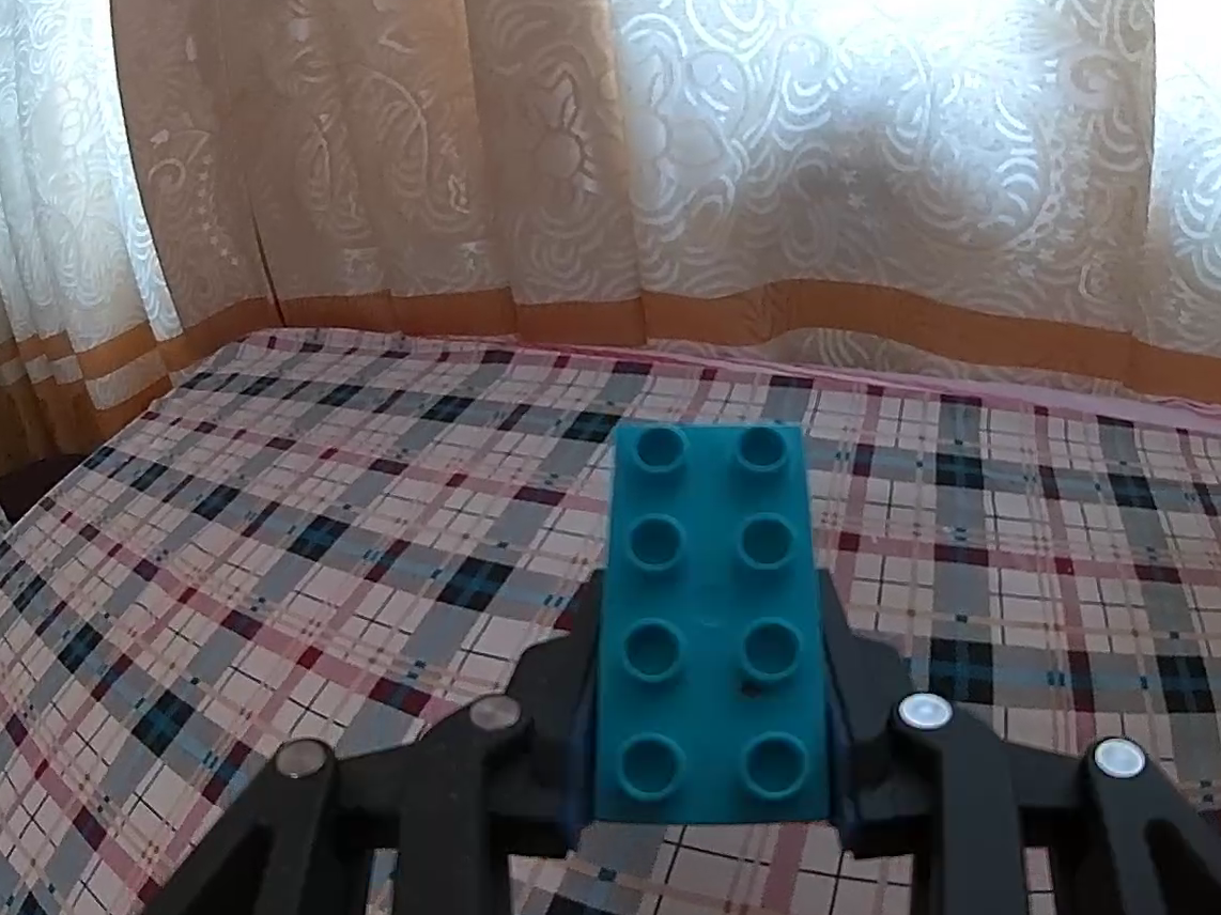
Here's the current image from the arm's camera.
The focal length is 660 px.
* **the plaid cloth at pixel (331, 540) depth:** 238 millimetres
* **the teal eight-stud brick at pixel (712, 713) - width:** 31 millimetres
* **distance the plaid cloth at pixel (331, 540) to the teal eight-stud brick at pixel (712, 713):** 223 millimetres
